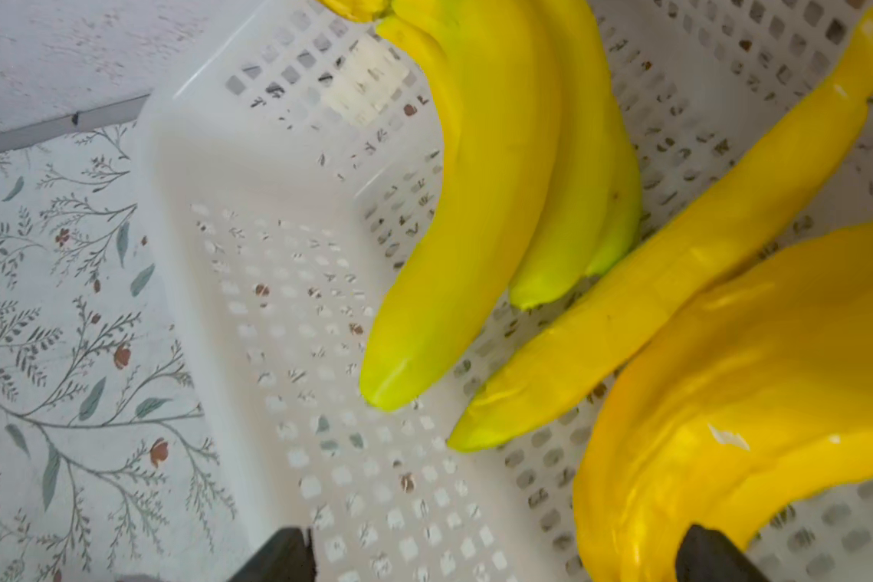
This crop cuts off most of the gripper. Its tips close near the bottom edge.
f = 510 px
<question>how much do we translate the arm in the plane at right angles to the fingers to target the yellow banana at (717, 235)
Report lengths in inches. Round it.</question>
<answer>3 inches right, 0 inches up</answer>
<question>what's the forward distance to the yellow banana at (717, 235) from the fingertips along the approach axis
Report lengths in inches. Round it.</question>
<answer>5 inches</answer>
